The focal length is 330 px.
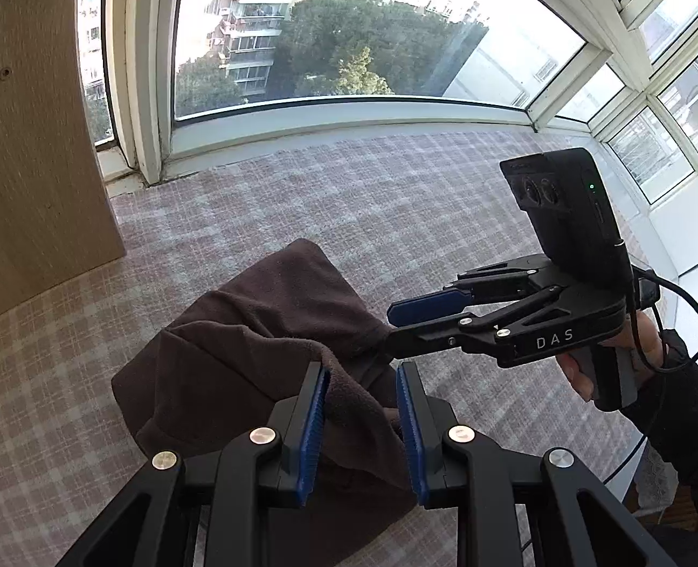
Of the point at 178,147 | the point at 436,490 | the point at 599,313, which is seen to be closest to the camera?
the point at 436,490

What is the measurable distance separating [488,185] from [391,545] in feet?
1.64

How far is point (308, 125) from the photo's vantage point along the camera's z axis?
0.38 m

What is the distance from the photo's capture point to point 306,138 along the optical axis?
38.3cm

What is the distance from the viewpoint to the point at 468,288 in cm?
22.9

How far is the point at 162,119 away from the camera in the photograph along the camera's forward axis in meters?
0.25

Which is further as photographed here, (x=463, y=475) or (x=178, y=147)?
(x=178, y=147)

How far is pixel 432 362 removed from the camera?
1.009ft

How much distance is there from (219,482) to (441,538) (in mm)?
279

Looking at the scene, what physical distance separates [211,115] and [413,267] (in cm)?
29.0

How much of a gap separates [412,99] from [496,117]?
246mm

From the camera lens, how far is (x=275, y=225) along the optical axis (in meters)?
0.32

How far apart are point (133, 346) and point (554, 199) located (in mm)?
316

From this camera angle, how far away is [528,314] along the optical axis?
0.16 meters

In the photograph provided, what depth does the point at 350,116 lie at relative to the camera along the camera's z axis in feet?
1.35

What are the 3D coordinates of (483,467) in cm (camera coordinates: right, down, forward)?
(3.3, 4.5, 6.8)

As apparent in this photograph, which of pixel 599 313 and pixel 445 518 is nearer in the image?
pixel 599 313

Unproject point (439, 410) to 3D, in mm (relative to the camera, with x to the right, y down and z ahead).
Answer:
(28, 39, 95)

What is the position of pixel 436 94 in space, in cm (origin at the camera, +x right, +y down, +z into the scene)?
(14.8, -32.9, 49.4)

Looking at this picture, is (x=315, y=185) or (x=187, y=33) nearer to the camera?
(x=187, y=33)

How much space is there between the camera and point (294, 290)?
24.7 cm

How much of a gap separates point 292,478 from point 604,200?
0.19 meters

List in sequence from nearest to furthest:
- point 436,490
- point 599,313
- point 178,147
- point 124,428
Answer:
point 436,490 → point 599,313 → point 124,428 → point 178,147
